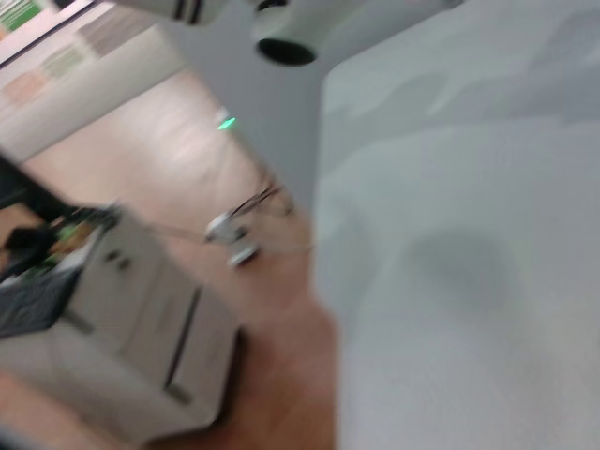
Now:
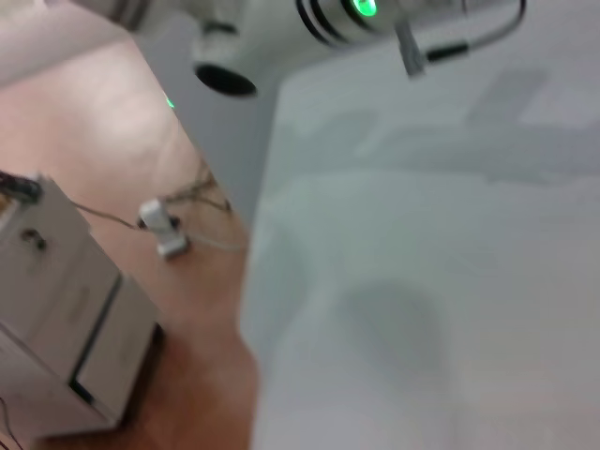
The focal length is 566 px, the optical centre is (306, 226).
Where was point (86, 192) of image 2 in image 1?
[157, 218]
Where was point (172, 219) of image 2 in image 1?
[238, 230]
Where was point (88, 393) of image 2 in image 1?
[184, 394]
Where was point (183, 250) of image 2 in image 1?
[252, 258]
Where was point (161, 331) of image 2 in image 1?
[243, 334]
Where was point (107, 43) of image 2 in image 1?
[157, 78]
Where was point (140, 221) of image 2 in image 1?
[209, 236]
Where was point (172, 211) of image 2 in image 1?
[239, 221]
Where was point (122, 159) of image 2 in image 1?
[185, 183]
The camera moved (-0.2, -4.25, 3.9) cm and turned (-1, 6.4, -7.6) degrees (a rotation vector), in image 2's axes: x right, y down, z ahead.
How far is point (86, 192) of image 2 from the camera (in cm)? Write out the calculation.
In image 1: (157, 218)
Lens distortion: small
With the camera's turn undone = (157, 218) rotated by (1, -6.4, 7.6) degrees = (90, 183)
Shift in y = 183 − 192 = -9 px, too small to triangulate
Depth by eye ≈ 238.5 cm
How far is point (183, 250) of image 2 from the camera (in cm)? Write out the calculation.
In image 1: (252, 258)
Lens distortion: small
With the camera's turn undone = (252, 258) rotated by (1, -6.4, 7.6) degrees = (184, 237)
Shift in y = 237 − 250 = -13 px
Pixels from centre = 237 − 226 = 11 px
Depth = (focal length × move down − pixels from centre × move ahead) ÷ shift = (566 × (-4.25) − 11 × 3.9) ÷ (-13) = (-2405.5 − 42.9) ÷ (-13) = -2448.4 ÷ (-13) = 188.3 cm
